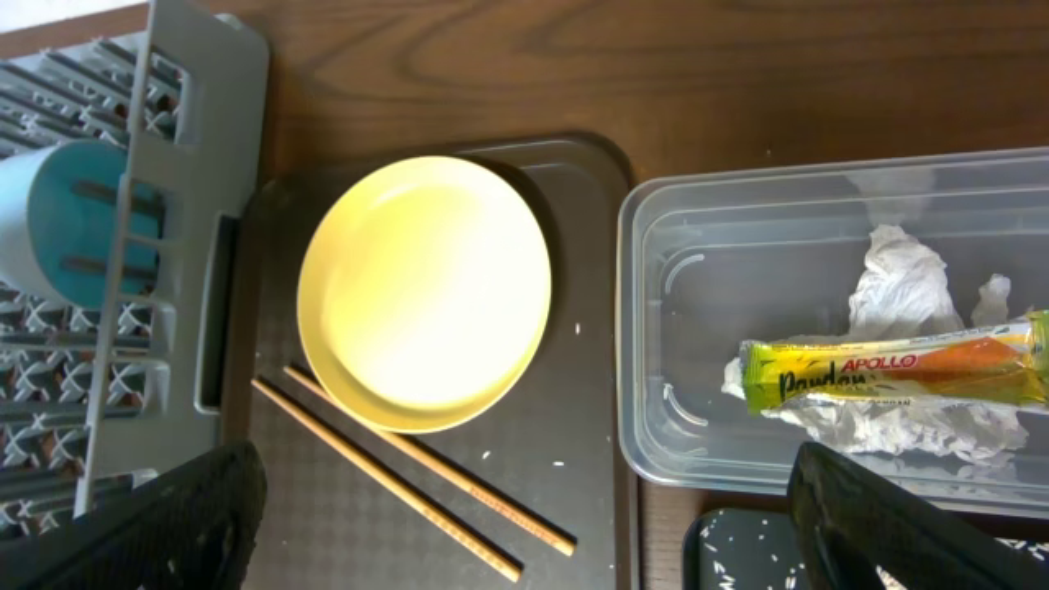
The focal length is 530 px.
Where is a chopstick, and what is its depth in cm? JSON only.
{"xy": [467, 540], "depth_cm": 33.8}
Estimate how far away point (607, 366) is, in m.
0.331
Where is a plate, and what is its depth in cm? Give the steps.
Location: (423, 279)
Endpoints: (423, 158), (423, 431)
Span in the image = 431 − 158 = 273 px
Real span ≈ 18.7 cm
Distance = focal length × real span ÷ span in the image = 530 × 18.7 ÷ 273 = 36.3 cm
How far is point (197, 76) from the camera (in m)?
0.389
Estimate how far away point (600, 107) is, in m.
0.361
